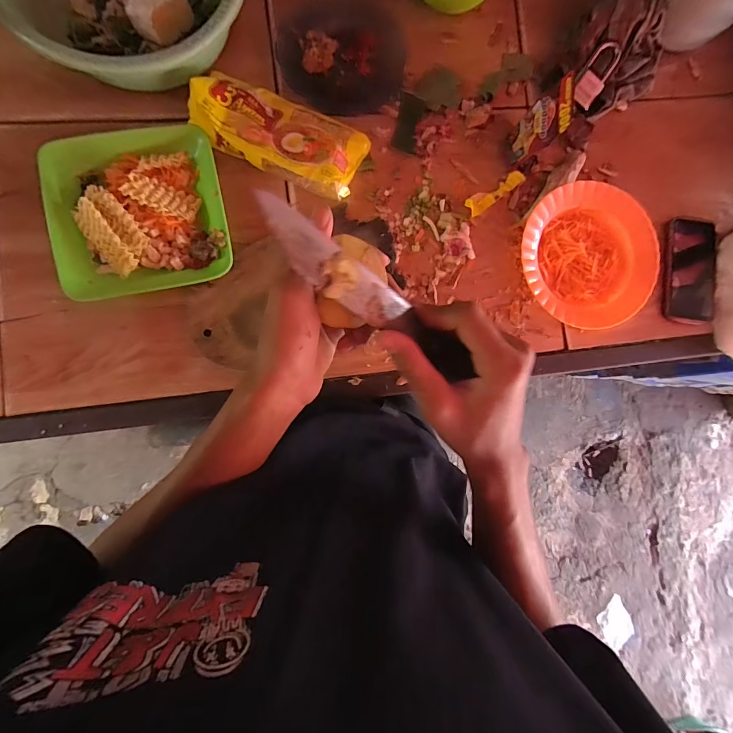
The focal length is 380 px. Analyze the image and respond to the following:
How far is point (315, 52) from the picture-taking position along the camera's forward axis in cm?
56.5

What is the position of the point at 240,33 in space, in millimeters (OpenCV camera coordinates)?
(-191, -503, 571)

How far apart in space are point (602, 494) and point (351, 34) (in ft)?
5.812

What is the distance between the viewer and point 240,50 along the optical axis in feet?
1.893

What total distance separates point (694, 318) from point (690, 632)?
1777mm

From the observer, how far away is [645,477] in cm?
160.3

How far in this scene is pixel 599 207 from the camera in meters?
0.584

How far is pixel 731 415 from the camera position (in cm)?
160.5

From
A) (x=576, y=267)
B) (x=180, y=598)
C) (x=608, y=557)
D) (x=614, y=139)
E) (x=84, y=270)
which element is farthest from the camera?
(x=608, y=557)

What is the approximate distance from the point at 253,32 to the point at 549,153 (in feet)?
1.625

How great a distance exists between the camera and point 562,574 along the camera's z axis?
1.576 metres

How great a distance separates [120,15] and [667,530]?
2.269 meters

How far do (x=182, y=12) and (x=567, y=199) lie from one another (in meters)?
0.595

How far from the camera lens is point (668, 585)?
159.0 centimetres

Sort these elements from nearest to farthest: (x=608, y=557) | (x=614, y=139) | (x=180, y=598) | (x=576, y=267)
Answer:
(x=180, y=598) → (x=576, y=267) → (x=614, y=139) → (x=608, y=557)

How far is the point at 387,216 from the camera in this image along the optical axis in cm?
57.5

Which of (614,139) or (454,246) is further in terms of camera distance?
(614,139)

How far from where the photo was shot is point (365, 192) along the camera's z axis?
22.59 inches

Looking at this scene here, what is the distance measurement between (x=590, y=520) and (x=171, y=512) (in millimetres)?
1764

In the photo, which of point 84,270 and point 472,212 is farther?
point 472,212

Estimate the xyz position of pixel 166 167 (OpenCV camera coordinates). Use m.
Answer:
(-0.278, -0.277, 0.526)

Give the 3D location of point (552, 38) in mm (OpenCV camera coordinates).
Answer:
(298, -525, 606)

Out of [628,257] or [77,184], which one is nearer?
[77,184]
